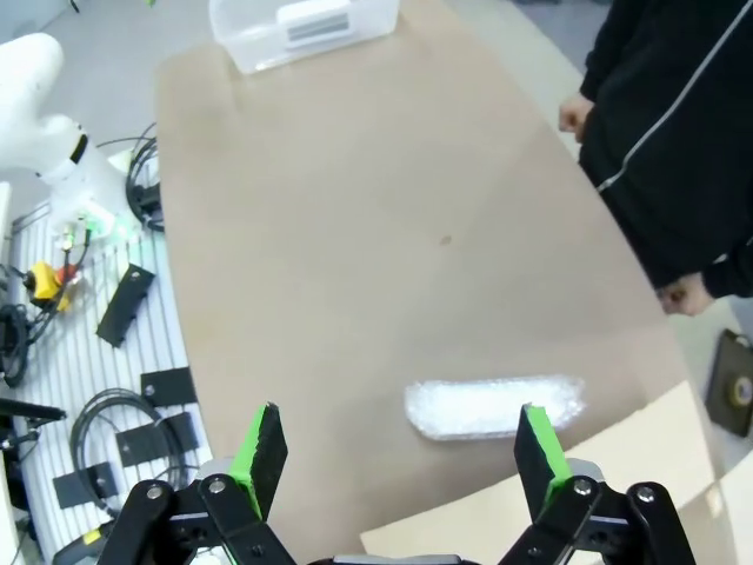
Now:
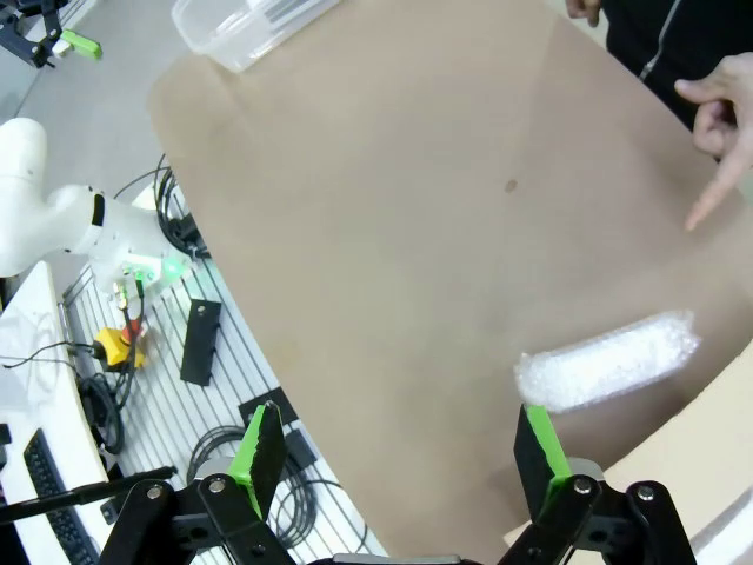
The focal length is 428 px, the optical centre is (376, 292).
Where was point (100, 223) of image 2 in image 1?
[77, 161]
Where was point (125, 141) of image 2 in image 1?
[118, 109]
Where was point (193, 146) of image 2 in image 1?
[184, 125]
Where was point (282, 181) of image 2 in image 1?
[251, 179]
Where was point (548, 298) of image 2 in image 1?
[455, 342]
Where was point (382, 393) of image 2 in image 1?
[282, 388]
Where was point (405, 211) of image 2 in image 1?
[348, 234]
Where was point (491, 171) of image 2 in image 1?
[434, 221]
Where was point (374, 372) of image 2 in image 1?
[280, 367]
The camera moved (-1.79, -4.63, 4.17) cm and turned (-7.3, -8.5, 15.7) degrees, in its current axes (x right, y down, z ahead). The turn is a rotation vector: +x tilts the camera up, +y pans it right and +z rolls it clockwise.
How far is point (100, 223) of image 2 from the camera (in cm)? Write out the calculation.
Match in image 1: (77, 161)
Lens distortion: too large to triangulate
Estimated depth ≈ 47.1 cm
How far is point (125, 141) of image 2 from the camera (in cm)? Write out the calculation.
Match in image 1: (118, 109)
Lens distortion: too large to triangulate
Estimated depth ≈ 183.5 cm
